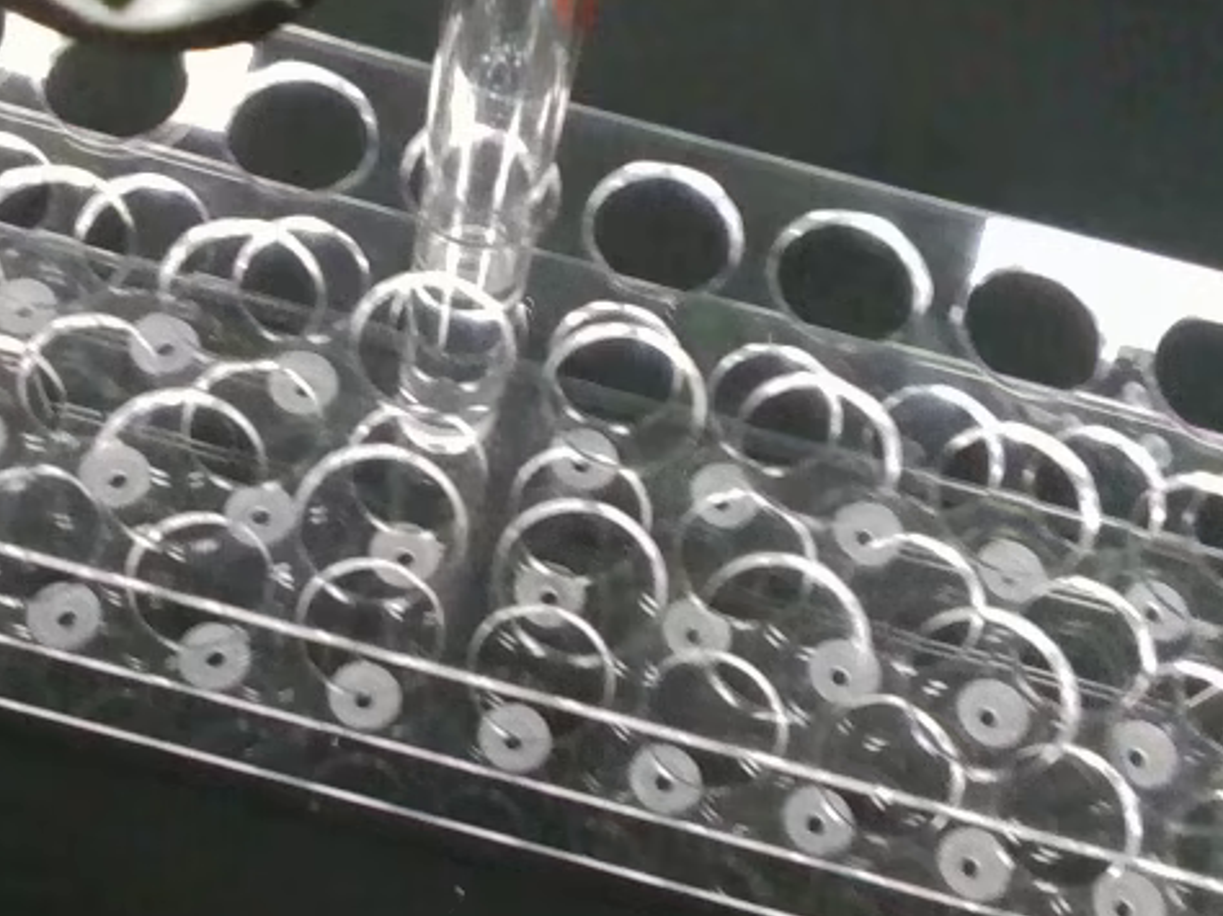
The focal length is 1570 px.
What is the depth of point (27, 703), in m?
0.24
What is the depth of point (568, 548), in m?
0.25
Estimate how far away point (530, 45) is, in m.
0.17
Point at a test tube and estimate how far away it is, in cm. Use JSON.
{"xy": [517, 16], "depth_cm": 16.8}
